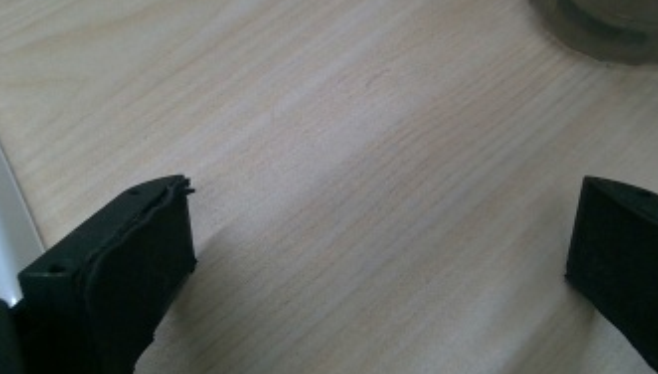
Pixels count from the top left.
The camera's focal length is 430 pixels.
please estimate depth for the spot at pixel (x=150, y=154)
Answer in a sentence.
The distance between the camera and the spot at pixel (x=150, y=154) comes out to 4.7 in.
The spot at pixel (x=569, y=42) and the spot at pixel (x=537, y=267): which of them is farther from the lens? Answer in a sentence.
Seen from the camera, of the spot at pixel (x=569, y=42) and the spot at pixel (x=537, y=267) the further one is the spot at pixel (x=569, y=42).
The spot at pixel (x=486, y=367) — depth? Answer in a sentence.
The spot at pixel (x=486, y=367) has a depth from the camera of 3.7 in.
